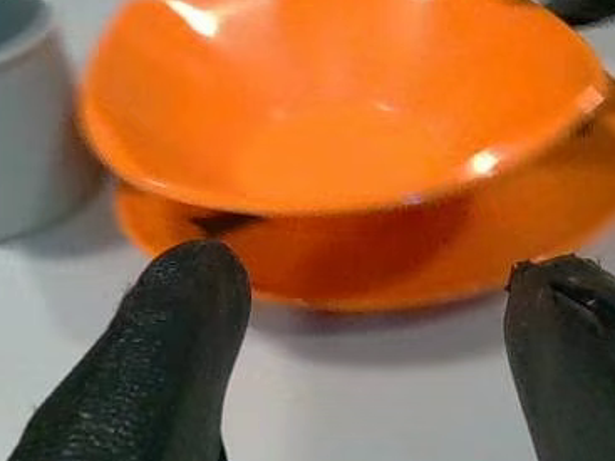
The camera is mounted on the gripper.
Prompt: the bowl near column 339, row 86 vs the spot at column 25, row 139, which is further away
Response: The bowl near column 339, row 86

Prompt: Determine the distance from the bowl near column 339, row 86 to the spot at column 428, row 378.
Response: 6.3 inches

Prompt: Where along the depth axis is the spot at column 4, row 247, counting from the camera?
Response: 11.3 inches

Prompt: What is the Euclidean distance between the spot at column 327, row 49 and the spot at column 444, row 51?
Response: 2.2 inches

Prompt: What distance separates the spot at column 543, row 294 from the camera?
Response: 3.4 inches

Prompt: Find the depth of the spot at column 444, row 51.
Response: 12.0 inches

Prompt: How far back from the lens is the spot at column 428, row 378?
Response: 8.6 inches

